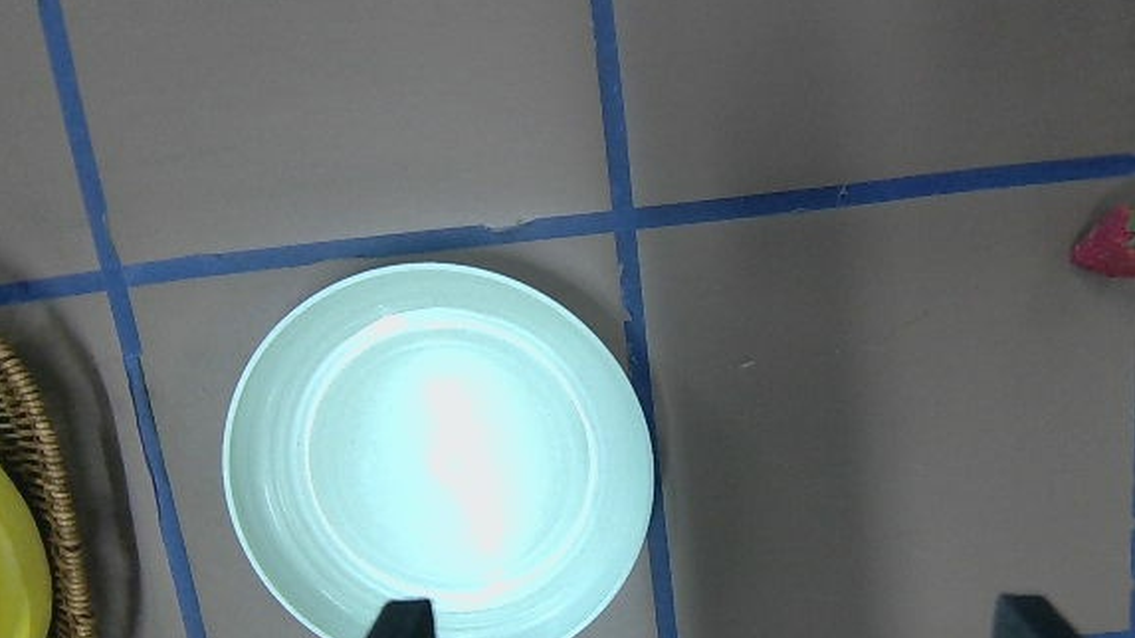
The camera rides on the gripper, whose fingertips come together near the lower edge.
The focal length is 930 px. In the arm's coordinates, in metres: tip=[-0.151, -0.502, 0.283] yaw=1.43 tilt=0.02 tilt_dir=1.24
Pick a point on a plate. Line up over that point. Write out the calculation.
Plate: at (438, 434)
Going straight down, the gripper lands at: (674, 354)
Error right in the picture ≈ -0.112 m
Error up in the picture ≈ -0.036 m
Picture right, in the arm's axes = (cos(yaw), sin(yaw)) = (cos(1.43), sin(1.43)) = (0.140, 0.990)
Picture up, in the arm's axes = (-sin(yaw), cos(yaw)) = (-0.990, 0.140)
Move = error right · picture right + error up · picture up = -0.112 · (0.140, 0.990) + (-0.036) · (-0.990, 0.140) = (0.020, -0.116) m
Goal = tip + move = (-0.151, -0.502) + (0.020, -0.116) = (-0.131, -0.618) m
Distance to move = √(0.020² + (-0.116)²) = 0.118 m
Lined up already (within 0.02 m)? 0.118 ≥ 0.02, so no
